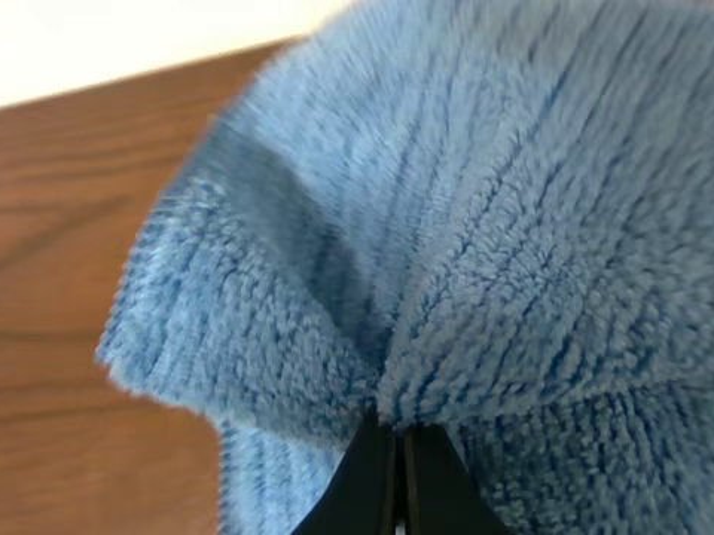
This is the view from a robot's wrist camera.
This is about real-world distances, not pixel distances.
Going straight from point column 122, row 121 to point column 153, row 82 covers 24 millimetres.
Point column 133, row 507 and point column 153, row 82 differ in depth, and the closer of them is point column 133, row 507.
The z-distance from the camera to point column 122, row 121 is 233 millimetres.
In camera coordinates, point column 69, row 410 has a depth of 198 millimetres.
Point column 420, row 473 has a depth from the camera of 68 millimetres.
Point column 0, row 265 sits 225 millimetres from the camera.
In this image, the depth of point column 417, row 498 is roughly 62 millimetres.
